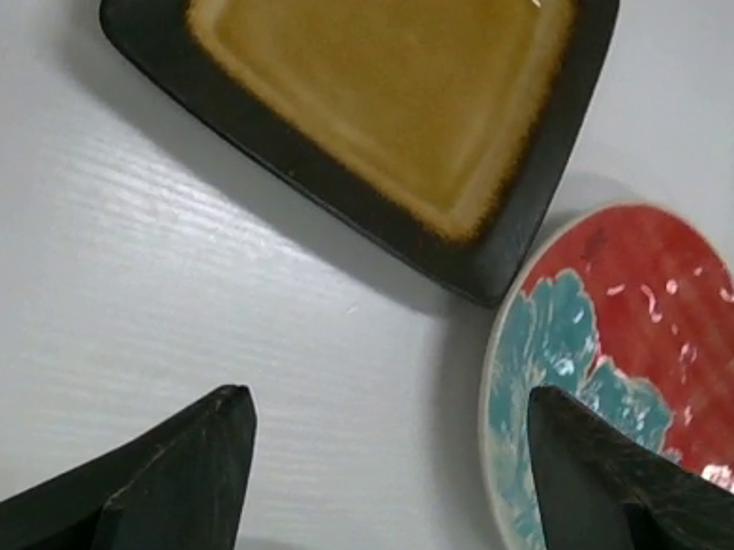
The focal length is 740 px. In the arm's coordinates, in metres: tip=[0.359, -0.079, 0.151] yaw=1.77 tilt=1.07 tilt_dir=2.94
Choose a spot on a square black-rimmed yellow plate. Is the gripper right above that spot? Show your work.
Square black-rimmed yellow plate: pixel (383, 25)
Going straight down, the gripper lands at: (176, 382)
Offset right in the image ≈ 0.081 m
Offset up in the image ≈ 0.147 m
Image right, in the arm's axes = (cos(yaw), sin(yaw)) = (cos(1.77), sin(1.77)) = (-0.198, 0.980)
Image up, in the arm's axes = (-sin(yaw), cos(yaw)) = (-0.980, -0.198)
Move = offset right × image right + offset up × image up = 0.081 × (-0.198, 0.980) + 0.147 × (-0.980, -0.198) = (-0.160, 0.050) m
Target = tip + move = (0.359, -0.079) + (-0.160, 0.050) = (0.199, -0.029) m
Distance to move = √((-0.160)² + 0.050²) = 0.168 m
Lined up (within 0.02 m)? 0.168 ≥ 0.02, so no
